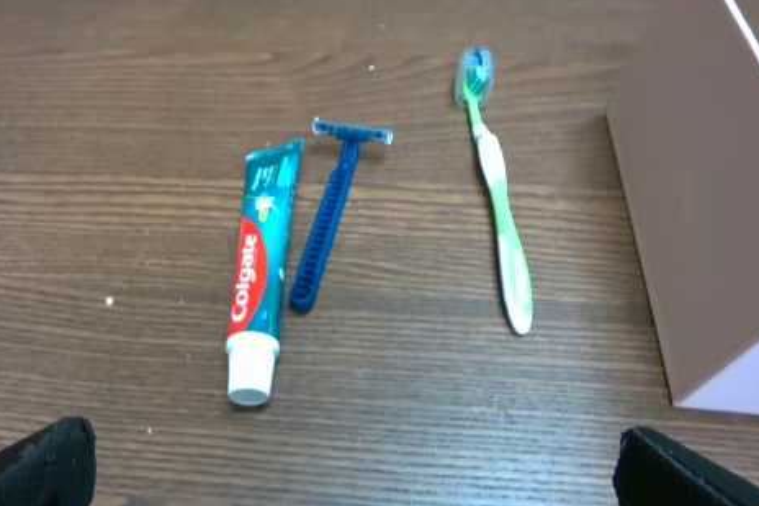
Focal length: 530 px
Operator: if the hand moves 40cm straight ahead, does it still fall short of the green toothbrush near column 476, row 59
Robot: no
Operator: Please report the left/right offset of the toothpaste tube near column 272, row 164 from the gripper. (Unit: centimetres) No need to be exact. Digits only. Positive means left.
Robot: 4
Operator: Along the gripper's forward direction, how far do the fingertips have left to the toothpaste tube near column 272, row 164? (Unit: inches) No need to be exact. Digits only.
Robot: 8
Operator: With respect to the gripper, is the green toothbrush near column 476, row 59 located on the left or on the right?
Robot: right
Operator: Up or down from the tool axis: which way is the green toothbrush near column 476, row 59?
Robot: up
